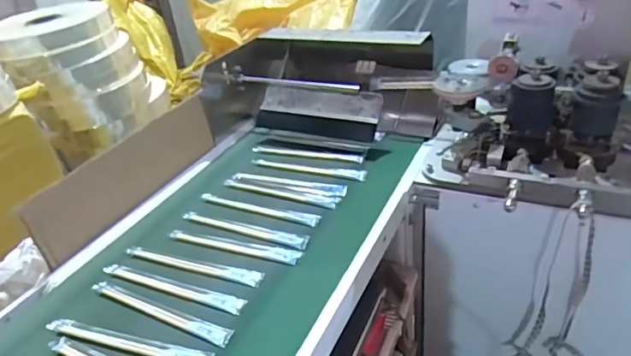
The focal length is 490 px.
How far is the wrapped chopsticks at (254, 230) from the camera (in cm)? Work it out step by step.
Opposite edges: (183, 217), (307, 243)
Real size ≈ 19.9 cm
Apparent size = √((307 - 183)² + (243 - 217)²) = 127 px
Depth = focal length · real size / apparent size = 490 · 19.9 / 127 = 76.8 cm
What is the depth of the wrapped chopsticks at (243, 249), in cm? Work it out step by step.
Opposite edges: (169, 234), (298, 259)
Real size ≈ 19.7 cm
Apparent size = √((298 - 169)² + (259 - 234)²) = 131 px
Depth = focal length · real size / apparent size = 490 · 19.7 / 131 = 73.7 cm
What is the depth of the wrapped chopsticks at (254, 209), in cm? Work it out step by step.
Opposite edges: (201, 198), (319, 221)
Real size ≈ 20.0 cm
Apparent size = √((319 - 201)² + (221 - 198)²) = 120 px
Depth = focal length · real size / apparent size = 490 · 20.0 / 120 = 81.7 cm
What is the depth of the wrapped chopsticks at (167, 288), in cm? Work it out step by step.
Opposite edges: (105, 267), (242, 308)
Real size ≈ 19.6 cm
Apparent size = √((242 - 105)² + (308 - 267)²) = 143 px
Depth = focal length · real size / apparent size = 490 · 19.6 / 143 = 67.2 cm
